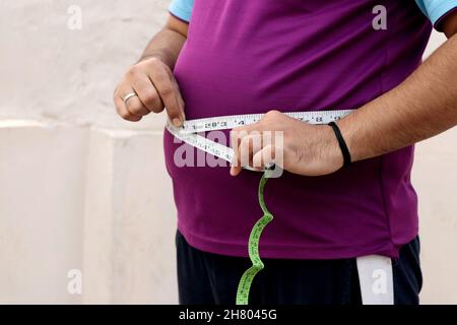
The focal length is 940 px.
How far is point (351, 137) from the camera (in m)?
1.348
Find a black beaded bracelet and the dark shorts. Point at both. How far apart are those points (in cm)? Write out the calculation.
Black beaded bracelet: at (341, 143), depth ≈ 134.9 cm
Dark shorts: at (287, 278), depth ≈ 146.4 cm
Offset in the image plane ≈ 21.9 cm
Depth offset = 146.4 − 134.9 = 11.5 cm
Straight-line distance = √(offset in the image plane² + depth offset²) = √(21.9² + 11.5²) = 24.7 cm
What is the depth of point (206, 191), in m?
1.479
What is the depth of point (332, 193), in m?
1.426
